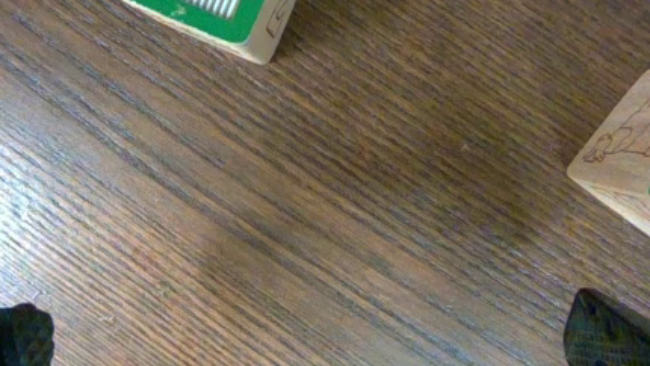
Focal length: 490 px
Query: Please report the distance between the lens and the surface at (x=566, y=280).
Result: approximately 123 millimeters
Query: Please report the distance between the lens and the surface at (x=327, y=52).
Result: approximately 119 millimeters
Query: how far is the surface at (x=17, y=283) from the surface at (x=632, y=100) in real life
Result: approximately 158 millimeters
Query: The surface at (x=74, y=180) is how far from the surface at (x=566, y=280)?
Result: approximately 125 millimeters
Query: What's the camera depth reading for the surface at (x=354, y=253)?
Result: approximately 123 millimeters
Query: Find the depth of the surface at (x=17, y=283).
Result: approximately 126 millimeters
